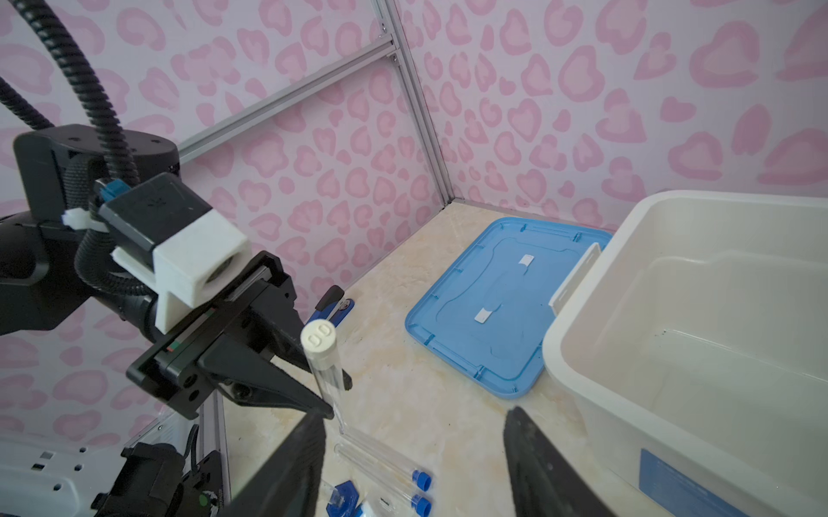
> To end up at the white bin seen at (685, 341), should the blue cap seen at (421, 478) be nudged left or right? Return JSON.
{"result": "right"}
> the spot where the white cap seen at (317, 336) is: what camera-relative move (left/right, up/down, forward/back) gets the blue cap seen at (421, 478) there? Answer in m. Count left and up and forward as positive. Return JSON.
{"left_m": 0.053, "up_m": 0.209, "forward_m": -0.212}
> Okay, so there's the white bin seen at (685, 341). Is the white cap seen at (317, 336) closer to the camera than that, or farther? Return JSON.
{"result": "closer"}
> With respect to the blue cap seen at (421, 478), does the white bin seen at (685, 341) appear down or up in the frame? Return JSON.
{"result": "up"}
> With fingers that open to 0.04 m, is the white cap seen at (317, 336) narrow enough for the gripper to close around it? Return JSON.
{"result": true}
